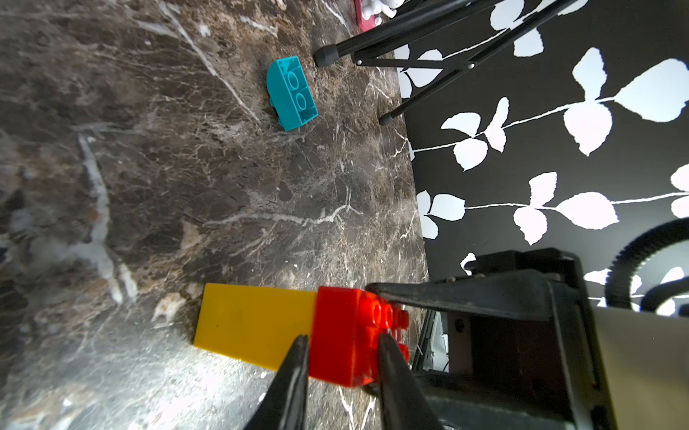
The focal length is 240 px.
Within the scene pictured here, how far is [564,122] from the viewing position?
1.797 ft

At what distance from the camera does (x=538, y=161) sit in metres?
0.58

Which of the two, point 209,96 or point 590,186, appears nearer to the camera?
point 209,96

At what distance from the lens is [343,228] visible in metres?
0.29

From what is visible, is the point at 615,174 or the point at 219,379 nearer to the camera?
the point at 219,379

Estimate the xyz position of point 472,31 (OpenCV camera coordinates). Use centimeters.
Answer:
(32.9, -40.7, 59.0)

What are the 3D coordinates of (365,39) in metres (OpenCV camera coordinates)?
(0.029, -0.170, 0.260)

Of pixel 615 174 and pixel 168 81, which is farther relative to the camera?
pixel 615 174

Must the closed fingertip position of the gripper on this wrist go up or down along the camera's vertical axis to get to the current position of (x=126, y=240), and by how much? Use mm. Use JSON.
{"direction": "up", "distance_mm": 36}

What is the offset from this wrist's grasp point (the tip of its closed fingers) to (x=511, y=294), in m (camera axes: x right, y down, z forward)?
(0.078, -0.014, 0.014)

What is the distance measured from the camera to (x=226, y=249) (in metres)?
0.16

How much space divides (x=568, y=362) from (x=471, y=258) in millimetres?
675

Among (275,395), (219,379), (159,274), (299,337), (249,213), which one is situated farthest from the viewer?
(249,213)

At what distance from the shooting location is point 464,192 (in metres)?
0.68

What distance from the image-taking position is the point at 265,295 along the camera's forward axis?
0.377ft

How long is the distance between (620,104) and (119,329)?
2.719 feet

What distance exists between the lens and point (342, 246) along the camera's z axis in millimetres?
285

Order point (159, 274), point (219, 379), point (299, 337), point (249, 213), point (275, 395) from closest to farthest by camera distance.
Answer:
point (275, 395)
point (299, 337)
point (159, 274)
point (219, 379)
point (249, 213)

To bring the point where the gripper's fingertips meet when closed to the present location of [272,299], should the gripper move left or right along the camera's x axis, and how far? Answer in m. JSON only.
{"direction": "left", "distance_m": 0.031}

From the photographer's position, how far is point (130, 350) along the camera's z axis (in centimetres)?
11.0

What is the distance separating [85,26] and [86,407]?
0.15 m

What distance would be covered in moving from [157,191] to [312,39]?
0.773 feet

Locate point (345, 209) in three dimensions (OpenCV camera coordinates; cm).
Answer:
(0.8, 0.1, 30.1)

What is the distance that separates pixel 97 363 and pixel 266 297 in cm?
7.1

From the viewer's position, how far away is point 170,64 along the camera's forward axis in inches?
5.45

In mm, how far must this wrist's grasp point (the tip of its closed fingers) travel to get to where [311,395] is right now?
157

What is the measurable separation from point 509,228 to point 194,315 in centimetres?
74.0
